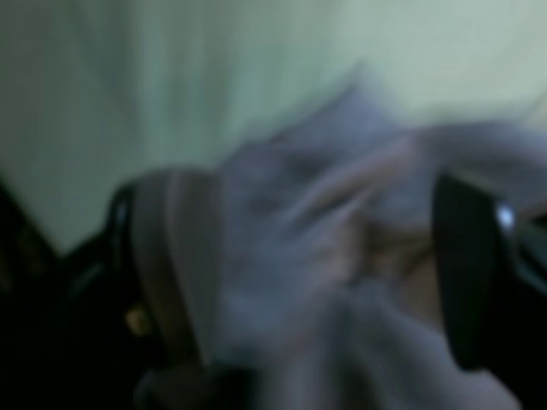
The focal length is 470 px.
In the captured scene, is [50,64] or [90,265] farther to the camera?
[50,64]

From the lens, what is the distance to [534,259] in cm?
7.4

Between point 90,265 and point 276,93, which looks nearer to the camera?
point 90,265

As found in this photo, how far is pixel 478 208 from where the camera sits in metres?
0.085

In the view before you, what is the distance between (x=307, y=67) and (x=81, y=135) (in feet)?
0.371

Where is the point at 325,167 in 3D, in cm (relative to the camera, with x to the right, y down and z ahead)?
(2.3, -1.6, 19.9)

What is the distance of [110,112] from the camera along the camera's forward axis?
0.235 meters

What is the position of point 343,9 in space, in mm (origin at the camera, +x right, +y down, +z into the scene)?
(38, -101, 249)

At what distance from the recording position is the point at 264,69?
9.49 inches

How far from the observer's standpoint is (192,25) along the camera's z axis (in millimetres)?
245

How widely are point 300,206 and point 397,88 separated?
93mm

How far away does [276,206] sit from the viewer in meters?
0.195

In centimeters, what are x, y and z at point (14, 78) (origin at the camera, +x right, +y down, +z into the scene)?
(-11.9, -5.8, 23.8)

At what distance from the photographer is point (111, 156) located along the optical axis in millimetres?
231

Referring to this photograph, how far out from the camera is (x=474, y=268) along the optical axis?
86mm

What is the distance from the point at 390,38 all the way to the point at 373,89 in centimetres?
3.1

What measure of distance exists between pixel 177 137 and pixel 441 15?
15.3 centimetres

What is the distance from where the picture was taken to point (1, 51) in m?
0.241

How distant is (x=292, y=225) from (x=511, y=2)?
0.183m

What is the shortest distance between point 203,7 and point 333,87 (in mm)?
76

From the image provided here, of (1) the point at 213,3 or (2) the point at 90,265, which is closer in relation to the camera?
(2) the point at 90,265
